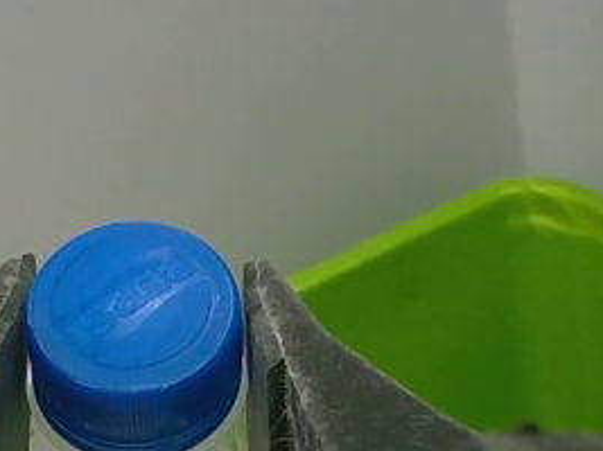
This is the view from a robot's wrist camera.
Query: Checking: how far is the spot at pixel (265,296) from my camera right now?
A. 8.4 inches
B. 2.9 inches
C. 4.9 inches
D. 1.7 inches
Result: C
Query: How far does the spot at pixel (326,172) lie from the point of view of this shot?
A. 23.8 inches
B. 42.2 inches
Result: A
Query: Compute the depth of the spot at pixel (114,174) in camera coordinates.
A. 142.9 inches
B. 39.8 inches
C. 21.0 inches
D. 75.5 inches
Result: C
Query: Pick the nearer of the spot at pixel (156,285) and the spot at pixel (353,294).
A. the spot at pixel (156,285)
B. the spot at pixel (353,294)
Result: A
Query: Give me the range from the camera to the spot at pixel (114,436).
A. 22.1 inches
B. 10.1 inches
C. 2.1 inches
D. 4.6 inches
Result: D
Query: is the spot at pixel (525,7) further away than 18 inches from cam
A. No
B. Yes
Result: B
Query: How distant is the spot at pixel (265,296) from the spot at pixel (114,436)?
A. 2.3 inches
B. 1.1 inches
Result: B
